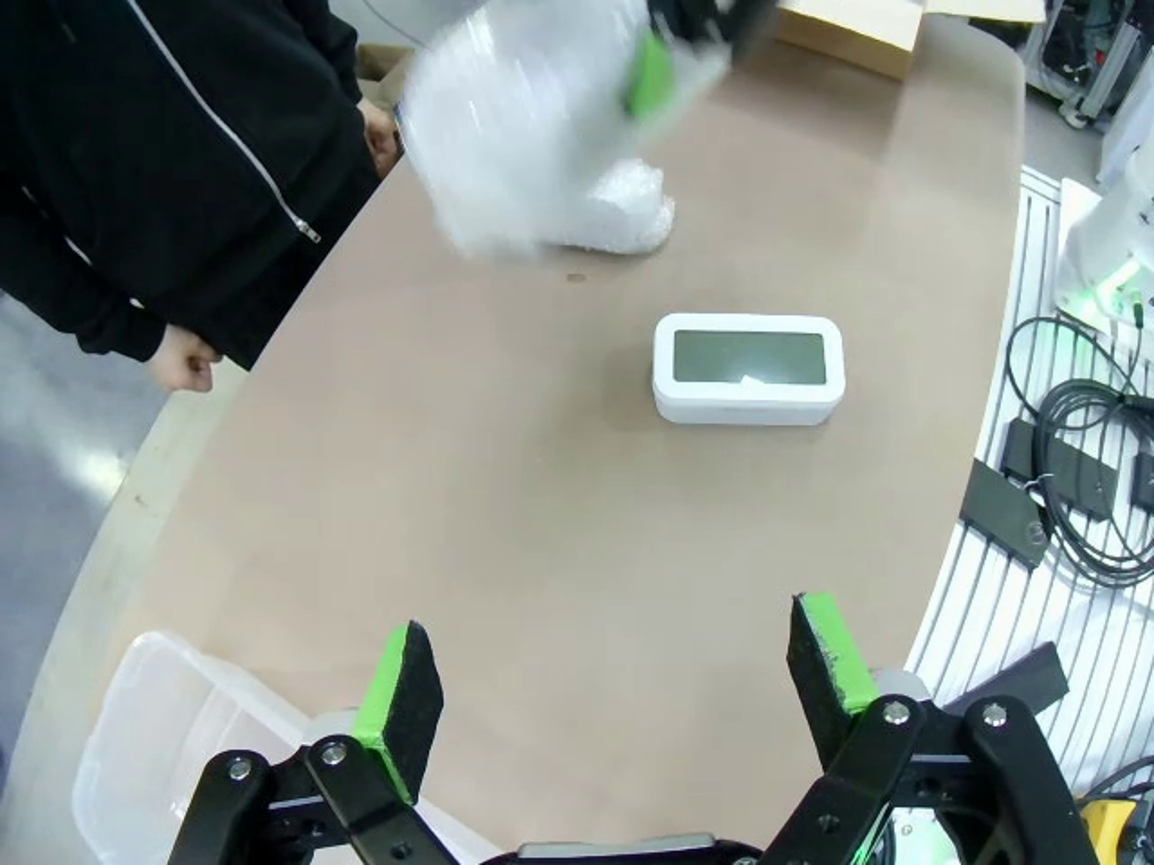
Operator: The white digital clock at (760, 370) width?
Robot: 0.080 m.
